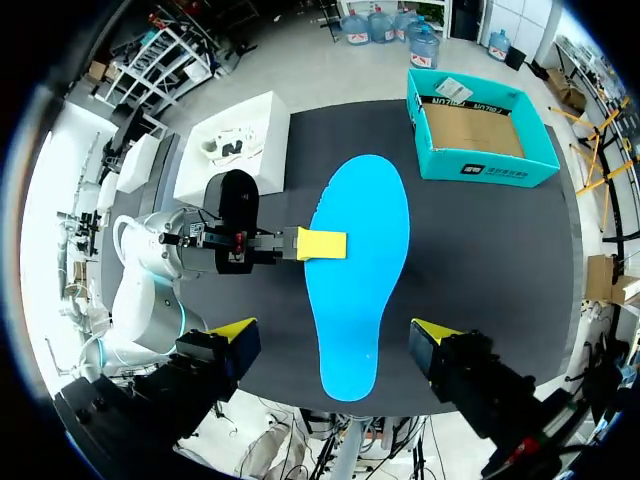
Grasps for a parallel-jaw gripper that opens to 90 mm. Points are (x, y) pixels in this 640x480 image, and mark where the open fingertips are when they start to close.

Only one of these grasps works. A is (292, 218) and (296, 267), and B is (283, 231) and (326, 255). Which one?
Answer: A

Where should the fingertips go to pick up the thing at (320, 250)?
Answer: [[303, 271], [304, 215]]

